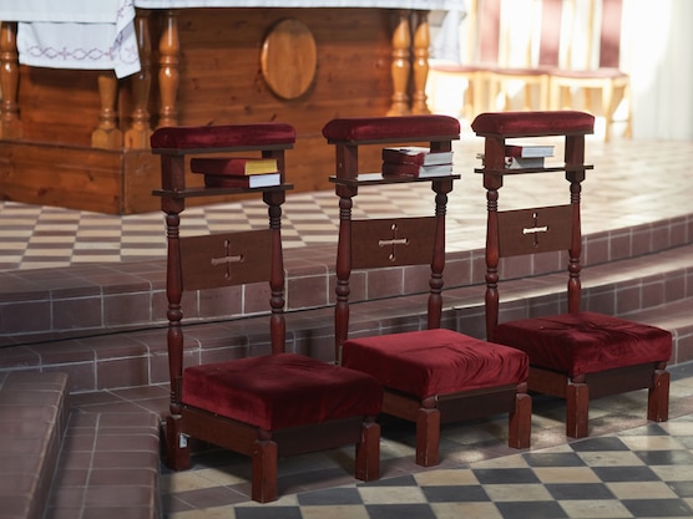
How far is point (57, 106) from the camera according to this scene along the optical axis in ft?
25.2

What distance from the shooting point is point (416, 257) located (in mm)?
5308

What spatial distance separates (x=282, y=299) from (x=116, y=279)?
2.75 ft

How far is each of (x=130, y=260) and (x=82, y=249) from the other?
40 cm

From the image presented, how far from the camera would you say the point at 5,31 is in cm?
760

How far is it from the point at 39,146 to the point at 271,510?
3793 millimetres

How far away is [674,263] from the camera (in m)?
7.17

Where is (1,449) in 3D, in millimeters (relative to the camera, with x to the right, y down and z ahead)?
(-991, 548, 4034)

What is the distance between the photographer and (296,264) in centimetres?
593

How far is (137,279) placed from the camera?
18.0ft

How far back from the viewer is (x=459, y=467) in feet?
16.2

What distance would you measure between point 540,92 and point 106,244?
23.1 feet

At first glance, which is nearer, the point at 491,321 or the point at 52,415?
the point at 52,415

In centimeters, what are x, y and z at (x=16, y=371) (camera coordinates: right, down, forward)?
(-116, 39, 494)

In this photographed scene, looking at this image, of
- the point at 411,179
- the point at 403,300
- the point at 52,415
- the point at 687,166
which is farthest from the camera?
the point at 687,166

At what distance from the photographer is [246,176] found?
4786mm

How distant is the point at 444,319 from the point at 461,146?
199 inches

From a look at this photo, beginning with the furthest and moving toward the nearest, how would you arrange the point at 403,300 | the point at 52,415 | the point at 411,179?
1. the point at 403,300
2. the point at 411,179
3. the point at 52,415

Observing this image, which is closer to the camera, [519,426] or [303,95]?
[519,426]

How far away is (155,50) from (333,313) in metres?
2.30

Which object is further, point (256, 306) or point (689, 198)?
point (689, 198)

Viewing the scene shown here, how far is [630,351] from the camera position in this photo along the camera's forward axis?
209 inches

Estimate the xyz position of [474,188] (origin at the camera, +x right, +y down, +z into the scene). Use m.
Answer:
(0.79, -0.44, 8.71)
